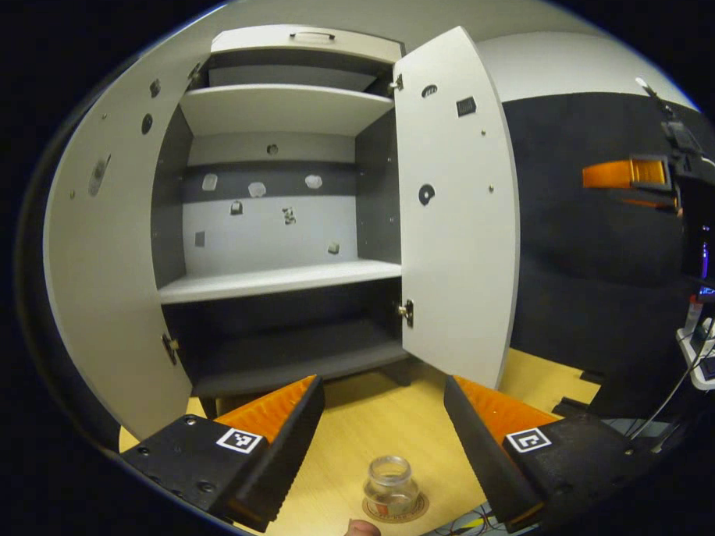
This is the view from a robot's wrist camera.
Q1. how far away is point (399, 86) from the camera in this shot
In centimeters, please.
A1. Its depth is about 40.6 centimeters.

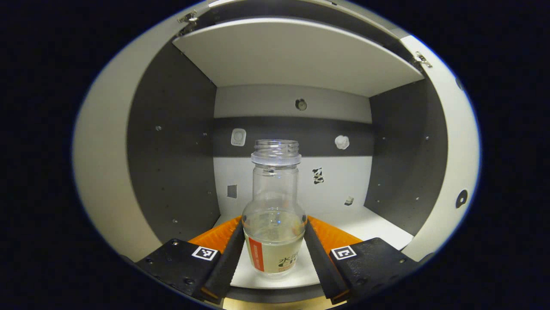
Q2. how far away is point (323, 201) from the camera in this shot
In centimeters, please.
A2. Its depth is about 35.7 centimeters.

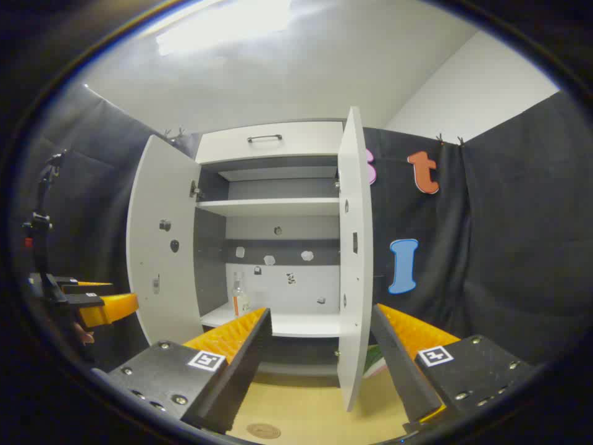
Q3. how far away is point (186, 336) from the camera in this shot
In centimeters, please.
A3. Its depth is about 43.6 centimeters.

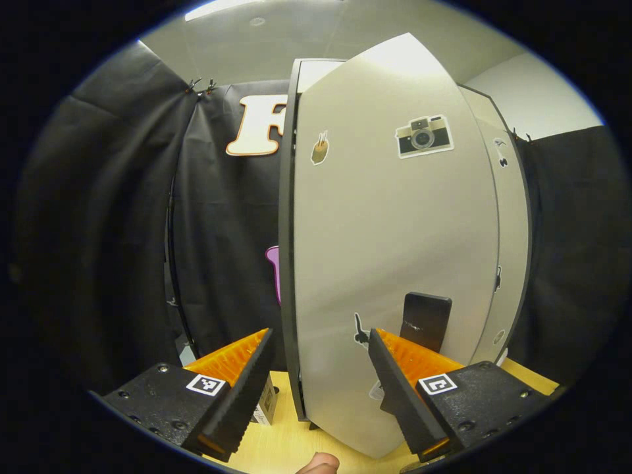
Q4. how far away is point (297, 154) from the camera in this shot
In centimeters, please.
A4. Its depth is about 29.0 centimeters.

